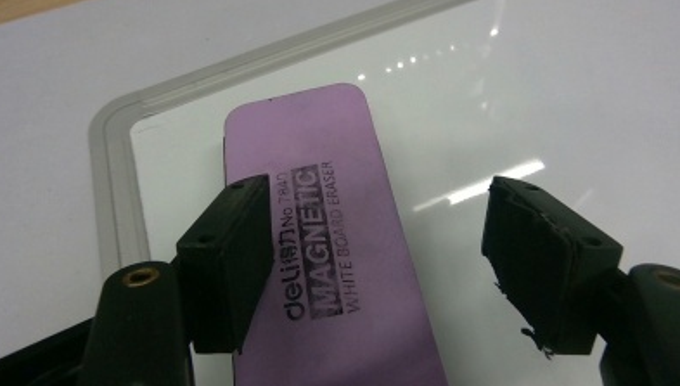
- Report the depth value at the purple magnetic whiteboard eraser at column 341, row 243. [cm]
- It's about 9.5 centimeters away.
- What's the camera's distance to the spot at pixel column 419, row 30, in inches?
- Its depth is about 7.2 inches.
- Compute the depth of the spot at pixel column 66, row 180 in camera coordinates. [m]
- Close to 0.172 meters.
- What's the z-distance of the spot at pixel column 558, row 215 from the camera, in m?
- The depth is 0.076 meters.
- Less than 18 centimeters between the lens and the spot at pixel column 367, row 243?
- Yes.
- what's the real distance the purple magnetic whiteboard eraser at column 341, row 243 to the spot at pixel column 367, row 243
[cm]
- I get 0.7 centimeters.
